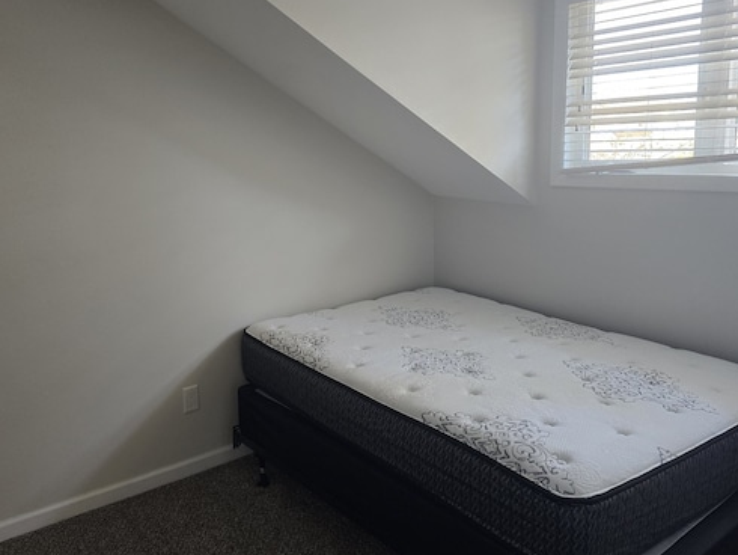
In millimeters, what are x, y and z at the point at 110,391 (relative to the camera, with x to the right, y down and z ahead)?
(-991, 436, 2420)

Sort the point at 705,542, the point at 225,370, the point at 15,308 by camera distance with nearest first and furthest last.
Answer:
the point at 705,542, the point at 15,308, the point at 225,370

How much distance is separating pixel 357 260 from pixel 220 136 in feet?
3.05

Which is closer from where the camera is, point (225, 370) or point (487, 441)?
point (487, 441)

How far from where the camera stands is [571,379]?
213 centimetres

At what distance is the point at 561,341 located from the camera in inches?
99.3

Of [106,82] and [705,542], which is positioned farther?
[106,82]

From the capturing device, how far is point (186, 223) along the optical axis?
2.51 m

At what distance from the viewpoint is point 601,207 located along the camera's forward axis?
2.67 m

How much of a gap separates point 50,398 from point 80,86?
1128 mm

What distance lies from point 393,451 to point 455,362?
448mm

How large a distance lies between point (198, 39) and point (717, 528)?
231cm

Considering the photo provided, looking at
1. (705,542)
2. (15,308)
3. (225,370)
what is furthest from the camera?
(225,370)

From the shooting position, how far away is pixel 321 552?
2.20m

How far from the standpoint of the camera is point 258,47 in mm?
2293

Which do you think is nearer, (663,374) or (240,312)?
(663,374)

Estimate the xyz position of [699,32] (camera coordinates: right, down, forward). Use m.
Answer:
(1.15, -0.86, 2.30)

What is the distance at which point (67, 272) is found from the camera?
2250mm

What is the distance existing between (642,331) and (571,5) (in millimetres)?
1341

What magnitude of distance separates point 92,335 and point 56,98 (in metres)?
0.86

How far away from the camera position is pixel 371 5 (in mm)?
2144

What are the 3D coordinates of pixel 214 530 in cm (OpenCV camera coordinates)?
(-56, 91, 232)

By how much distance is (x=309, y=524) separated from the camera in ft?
7.74
